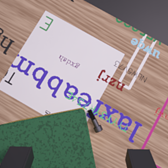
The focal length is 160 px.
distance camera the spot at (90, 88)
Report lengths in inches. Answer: The depth is 6.3 in.
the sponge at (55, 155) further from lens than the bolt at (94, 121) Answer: No.
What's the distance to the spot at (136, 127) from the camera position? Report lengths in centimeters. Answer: 15.5 cm, roughly.
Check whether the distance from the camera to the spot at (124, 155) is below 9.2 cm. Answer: No.
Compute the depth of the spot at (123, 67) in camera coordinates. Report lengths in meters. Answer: The camera is 0.162 m from the spot at (123, 67).
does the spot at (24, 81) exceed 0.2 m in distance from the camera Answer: No.
